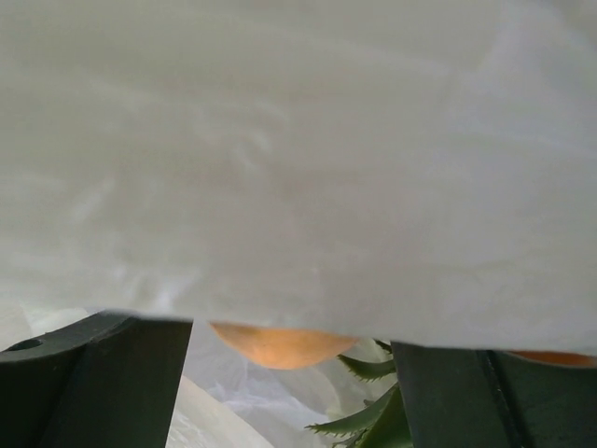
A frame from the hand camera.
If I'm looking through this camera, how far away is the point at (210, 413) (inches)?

Approximately 11.2 inches.

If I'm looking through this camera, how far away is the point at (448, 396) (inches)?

Approximately 3.4 inches.

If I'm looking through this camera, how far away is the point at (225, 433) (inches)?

Approximately 11.2 inches.

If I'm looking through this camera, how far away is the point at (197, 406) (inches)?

Approximately 11.3 inches.

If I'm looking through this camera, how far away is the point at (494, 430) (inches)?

Approximately 2.7 inches.

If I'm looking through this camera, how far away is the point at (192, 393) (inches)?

Approximately 11.2 inches.

